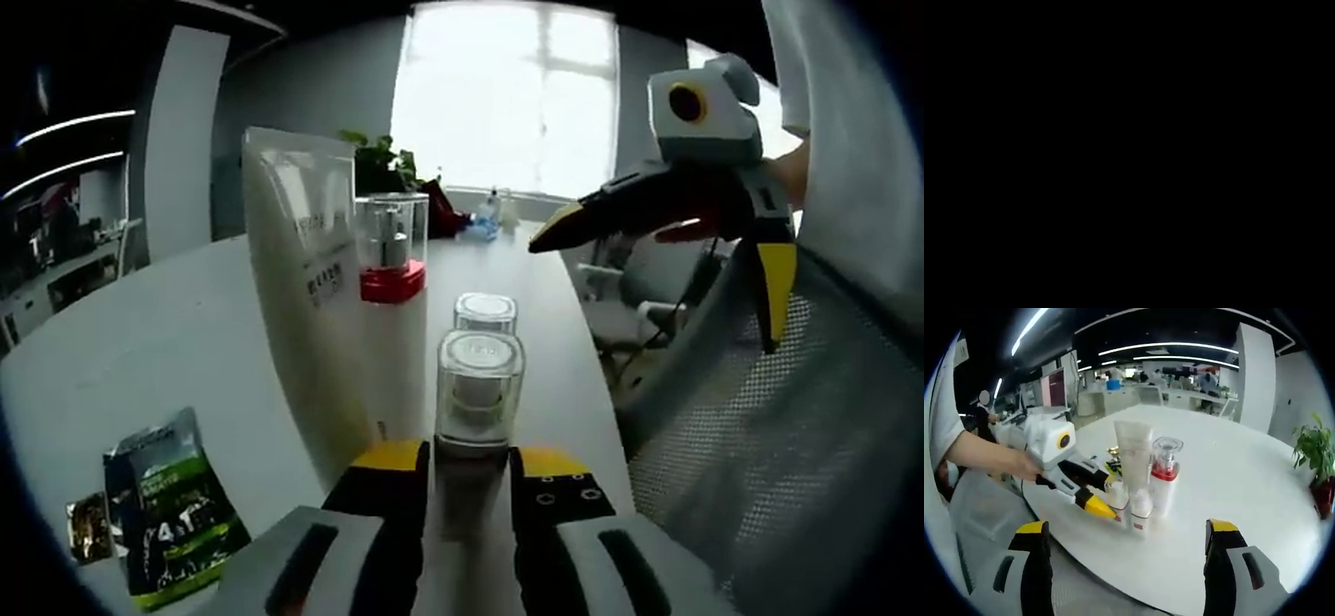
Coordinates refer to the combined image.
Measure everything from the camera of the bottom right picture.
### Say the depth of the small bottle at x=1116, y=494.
Depth: 184 millimeters.

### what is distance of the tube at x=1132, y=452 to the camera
207 millimeters from the camera.

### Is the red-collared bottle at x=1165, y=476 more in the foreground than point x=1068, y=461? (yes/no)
yes

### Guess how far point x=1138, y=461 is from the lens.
About 211 millimeters from the camera.

